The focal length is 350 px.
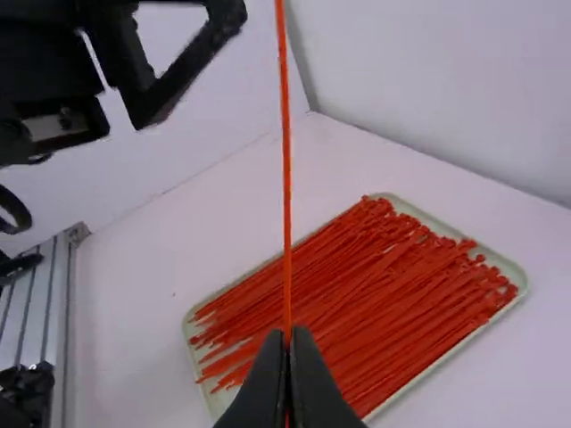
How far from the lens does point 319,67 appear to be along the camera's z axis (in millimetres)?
827

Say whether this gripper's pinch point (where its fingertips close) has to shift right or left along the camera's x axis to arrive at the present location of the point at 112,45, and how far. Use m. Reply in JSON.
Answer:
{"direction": "left", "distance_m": 0.078}

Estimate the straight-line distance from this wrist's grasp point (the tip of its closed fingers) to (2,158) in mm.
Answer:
115

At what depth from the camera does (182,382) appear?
16.88 inches

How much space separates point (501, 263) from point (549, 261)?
0.162 ft

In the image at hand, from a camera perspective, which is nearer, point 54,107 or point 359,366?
point 54,107

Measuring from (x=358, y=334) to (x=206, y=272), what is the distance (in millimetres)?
275

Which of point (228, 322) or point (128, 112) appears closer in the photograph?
point (128, 112)

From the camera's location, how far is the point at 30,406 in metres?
0.412

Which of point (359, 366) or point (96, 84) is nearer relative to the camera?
point (96, 84)

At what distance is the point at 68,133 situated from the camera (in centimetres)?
15.3

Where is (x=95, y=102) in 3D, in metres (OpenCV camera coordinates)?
(-0.092, -0.056, 0.167)

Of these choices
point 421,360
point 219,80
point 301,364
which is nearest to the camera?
point 301,364

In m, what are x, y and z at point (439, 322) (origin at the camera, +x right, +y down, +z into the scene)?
(0.165, 0.113, 0.376)

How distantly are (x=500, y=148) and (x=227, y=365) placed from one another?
487 mm

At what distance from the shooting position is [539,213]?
454 mm

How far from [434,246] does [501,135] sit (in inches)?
7.99

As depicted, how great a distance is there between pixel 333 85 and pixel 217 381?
0.674 m

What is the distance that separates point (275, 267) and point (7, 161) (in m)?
0.416

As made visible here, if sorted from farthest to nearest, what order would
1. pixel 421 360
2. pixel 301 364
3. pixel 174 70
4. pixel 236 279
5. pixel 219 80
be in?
pixel 219 80
pixel 236 279
pixel 421 360
pixel 174 70
pixel 301 364

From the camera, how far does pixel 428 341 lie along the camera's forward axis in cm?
36.3

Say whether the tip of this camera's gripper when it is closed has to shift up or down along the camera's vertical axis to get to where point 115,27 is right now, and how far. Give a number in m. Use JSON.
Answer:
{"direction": "up", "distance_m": 0.118}

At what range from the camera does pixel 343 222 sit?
1.774ft

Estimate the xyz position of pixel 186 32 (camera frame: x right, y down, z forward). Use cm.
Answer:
(-20.5, -38.2, 71.4)

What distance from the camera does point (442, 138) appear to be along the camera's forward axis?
0.605 m

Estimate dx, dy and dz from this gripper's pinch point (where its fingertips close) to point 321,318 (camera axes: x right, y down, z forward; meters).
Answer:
(0.042, 0.088, 0.332)

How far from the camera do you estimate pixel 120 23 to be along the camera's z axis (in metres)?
0.150
